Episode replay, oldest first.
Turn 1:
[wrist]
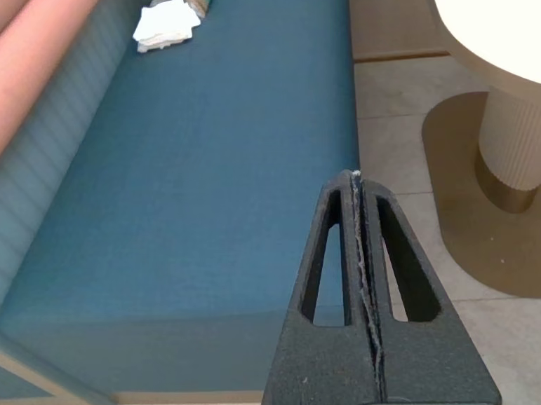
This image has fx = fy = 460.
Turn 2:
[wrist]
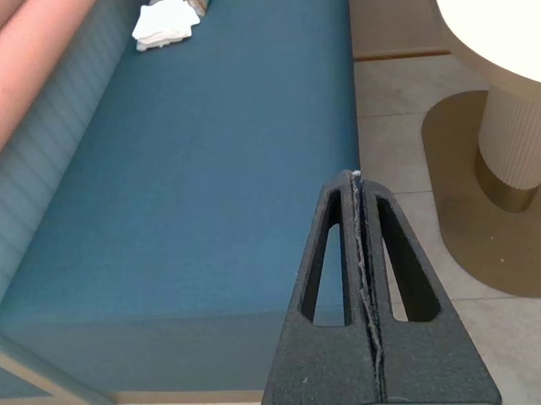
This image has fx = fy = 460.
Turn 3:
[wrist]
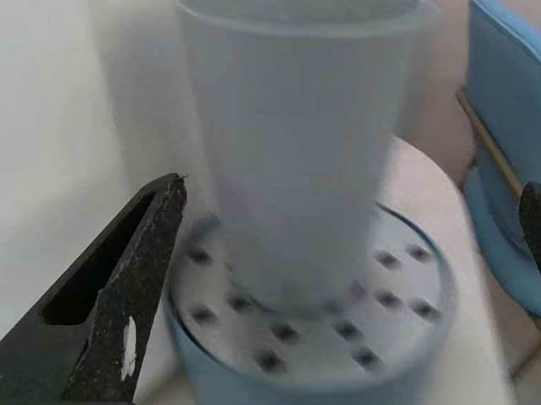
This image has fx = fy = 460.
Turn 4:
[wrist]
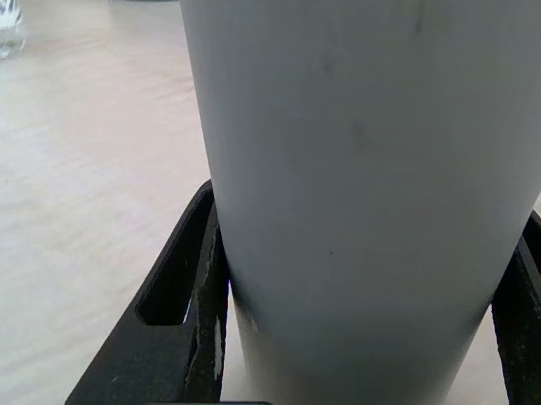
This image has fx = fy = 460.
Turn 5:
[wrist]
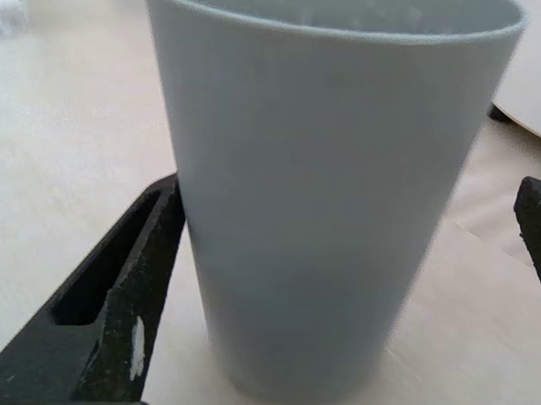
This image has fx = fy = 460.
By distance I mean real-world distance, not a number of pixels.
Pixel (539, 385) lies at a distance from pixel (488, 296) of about 4.2 cm.
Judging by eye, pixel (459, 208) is 23.8 cm from the camera.
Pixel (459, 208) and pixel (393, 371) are 11.5 cm apart.
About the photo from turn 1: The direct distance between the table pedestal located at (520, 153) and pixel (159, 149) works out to 77.8 cm.
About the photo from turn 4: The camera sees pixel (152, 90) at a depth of 37.6 cm.
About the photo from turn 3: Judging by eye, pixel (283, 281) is 19.1 cm from the camera.
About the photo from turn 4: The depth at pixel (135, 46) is 48.0 cm.
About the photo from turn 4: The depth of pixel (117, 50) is 46.4 cm.
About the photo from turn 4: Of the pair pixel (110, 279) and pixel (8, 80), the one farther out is pixel (8, 80).
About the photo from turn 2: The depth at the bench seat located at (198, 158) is 79.6 cm.
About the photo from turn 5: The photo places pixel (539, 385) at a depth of 15.0 cm.
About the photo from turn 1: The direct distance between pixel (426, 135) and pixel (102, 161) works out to 92.8 cm.
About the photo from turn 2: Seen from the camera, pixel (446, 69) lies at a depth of 154.5 cm.
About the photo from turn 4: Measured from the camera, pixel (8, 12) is 40.9 cm away.
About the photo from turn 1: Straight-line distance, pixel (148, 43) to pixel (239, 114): 36.3 cm.
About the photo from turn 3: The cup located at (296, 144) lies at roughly 14.9 cm from the camera.
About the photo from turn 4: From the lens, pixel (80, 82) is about 39.1 cm away.
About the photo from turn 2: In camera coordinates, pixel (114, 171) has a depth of 82.2 cm.
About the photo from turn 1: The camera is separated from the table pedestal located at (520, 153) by 99.5 cm.
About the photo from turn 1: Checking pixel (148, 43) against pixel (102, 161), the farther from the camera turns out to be pixel (148, 43).
